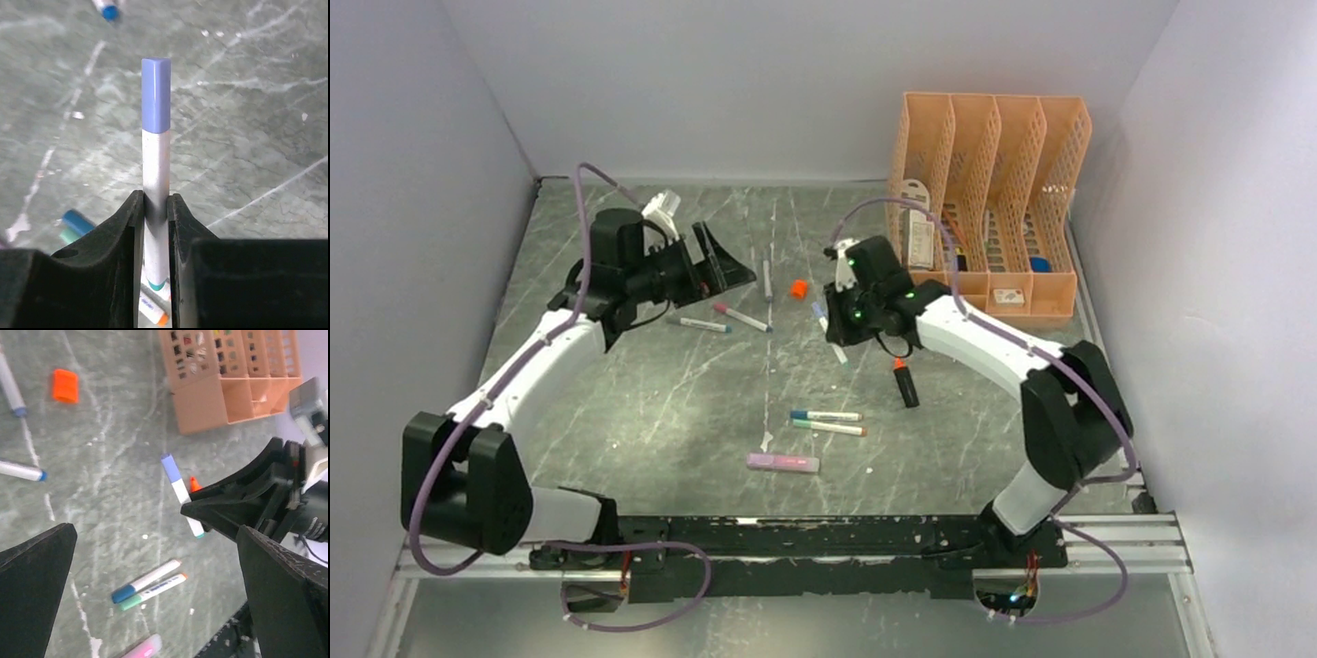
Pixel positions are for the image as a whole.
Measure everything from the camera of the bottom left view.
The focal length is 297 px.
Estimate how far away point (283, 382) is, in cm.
56.1
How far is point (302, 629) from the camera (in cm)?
7.7
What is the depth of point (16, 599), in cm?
9.3
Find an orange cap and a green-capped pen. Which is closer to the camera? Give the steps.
Orange cap: at (64, 385), depth: about 32.2 cm
Green-capped pen: at (153, 591), depth: about 40.7 cm
Comparison: 32.2 < 40.7
Closer: orange cap
